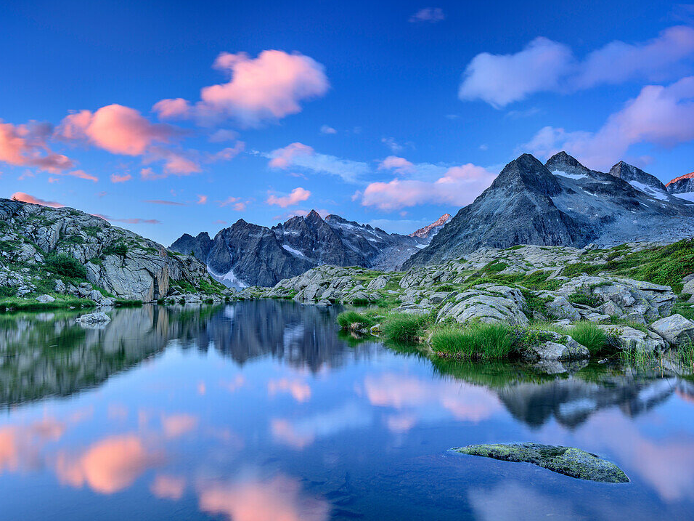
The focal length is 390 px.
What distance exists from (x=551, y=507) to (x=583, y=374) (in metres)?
13.7

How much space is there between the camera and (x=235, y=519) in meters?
7.48

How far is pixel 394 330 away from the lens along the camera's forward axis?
108 feet

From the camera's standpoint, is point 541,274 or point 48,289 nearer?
point 541,274

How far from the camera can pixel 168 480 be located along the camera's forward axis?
8998 mm

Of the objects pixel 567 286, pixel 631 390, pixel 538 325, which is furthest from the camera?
pixel 567 286

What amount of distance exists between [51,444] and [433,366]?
18.2 meters

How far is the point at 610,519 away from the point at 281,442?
26.8 feet

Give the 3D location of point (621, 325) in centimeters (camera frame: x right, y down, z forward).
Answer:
(1800, 428, 2590)

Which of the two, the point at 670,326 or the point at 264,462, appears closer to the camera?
the point at 264,462

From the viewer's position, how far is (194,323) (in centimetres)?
5391

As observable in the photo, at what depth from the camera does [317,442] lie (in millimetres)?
11716

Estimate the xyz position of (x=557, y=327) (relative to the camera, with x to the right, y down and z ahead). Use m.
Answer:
(14.28, 4.58, 26.69)

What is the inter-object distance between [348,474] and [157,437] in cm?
641

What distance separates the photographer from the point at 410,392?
57.4ft

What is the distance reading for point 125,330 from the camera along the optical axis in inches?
1589

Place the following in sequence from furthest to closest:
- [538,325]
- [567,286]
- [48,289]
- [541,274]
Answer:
[48,289] → [541,274] → [567,286] → [538,325]

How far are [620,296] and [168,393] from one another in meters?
34.1

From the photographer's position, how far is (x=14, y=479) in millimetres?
8929

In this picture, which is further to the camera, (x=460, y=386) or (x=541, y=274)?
(x=541, y=274)

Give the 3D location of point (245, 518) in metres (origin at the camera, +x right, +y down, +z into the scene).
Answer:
(-2.02, 5.08, 7.55)

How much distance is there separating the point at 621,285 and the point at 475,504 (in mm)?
33248

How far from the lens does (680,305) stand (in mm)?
30586
